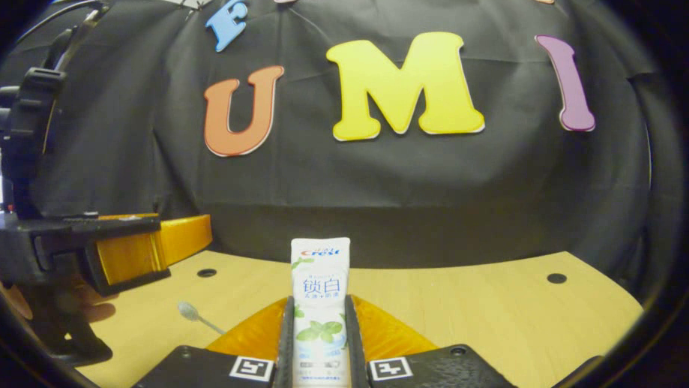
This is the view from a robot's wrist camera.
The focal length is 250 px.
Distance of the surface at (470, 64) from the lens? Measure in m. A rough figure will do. 0.44 m
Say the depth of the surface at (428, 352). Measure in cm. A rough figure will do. 7 cm
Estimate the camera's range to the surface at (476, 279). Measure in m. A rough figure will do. 0.45 m
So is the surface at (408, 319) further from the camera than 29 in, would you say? No
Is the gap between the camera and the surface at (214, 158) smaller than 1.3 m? Yes
